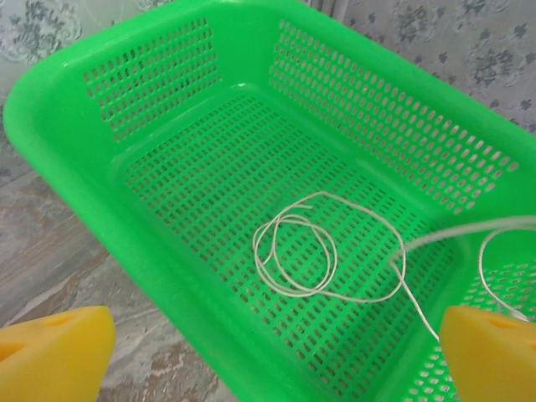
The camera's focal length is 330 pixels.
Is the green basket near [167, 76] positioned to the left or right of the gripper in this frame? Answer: left
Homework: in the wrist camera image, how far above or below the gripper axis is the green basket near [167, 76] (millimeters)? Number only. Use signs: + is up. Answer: +45
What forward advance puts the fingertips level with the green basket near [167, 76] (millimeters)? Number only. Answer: 264
